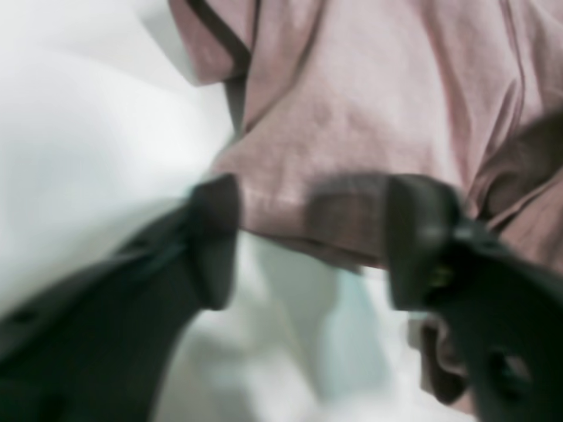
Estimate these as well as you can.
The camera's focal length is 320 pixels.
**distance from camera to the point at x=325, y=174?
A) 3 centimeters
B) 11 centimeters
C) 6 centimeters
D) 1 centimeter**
B) 11 centimeters

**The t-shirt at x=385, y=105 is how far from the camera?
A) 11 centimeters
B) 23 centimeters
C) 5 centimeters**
A) 11 centimeters

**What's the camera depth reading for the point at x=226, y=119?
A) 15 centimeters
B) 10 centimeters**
A) 15 centimeters

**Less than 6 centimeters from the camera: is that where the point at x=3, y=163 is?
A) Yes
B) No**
B) No

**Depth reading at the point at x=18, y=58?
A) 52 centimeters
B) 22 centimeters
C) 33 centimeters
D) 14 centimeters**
D) 14 centimeters

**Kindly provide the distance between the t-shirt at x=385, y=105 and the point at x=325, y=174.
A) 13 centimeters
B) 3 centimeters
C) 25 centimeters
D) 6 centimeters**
B) 3 centimeters

